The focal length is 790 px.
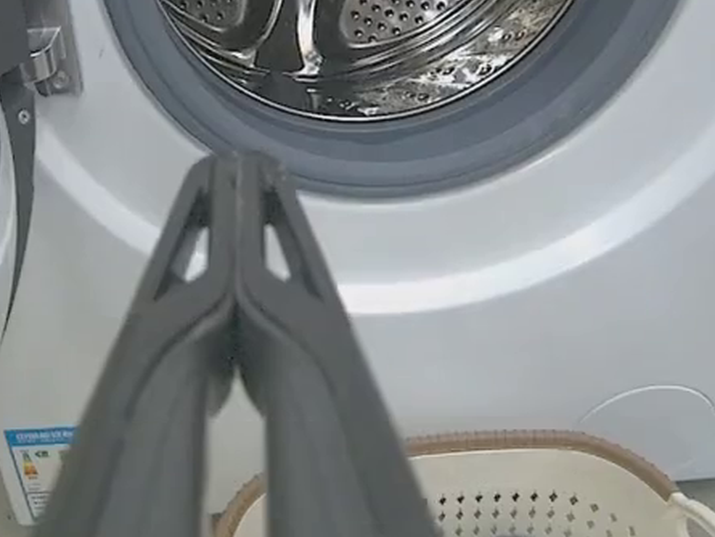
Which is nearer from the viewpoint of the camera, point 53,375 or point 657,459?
point 53,375

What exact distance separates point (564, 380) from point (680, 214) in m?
0.151

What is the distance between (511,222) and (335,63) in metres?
0.374

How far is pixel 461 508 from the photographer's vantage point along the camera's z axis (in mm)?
593

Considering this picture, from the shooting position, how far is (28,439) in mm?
587

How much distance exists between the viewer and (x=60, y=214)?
471 millimetres

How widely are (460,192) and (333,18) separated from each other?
1.227 ft

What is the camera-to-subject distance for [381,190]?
20.23 inches

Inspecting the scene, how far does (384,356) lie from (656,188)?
211 mm

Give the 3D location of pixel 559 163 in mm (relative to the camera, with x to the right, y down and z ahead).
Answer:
(127, -67, 517)

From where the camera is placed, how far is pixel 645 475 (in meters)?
0.557

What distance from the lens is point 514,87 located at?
50.9 centimetres

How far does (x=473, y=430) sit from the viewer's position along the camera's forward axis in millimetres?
628

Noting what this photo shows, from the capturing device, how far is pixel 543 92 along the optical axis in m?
0.495

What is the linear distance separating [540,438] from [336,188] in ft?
0.731

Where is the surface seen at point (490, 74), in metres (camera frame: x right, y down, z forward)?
(0.087, -0.127, 0.521)

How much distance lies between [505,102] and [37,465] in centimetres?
43.6

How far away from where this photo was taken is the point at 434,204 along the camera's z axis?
52.5cm

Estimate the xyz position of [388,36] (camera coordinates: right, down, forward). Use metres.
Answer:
(0.031, -0.242, 0.813)

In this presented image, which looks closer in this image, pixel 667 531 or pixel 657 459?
pixel 667 531
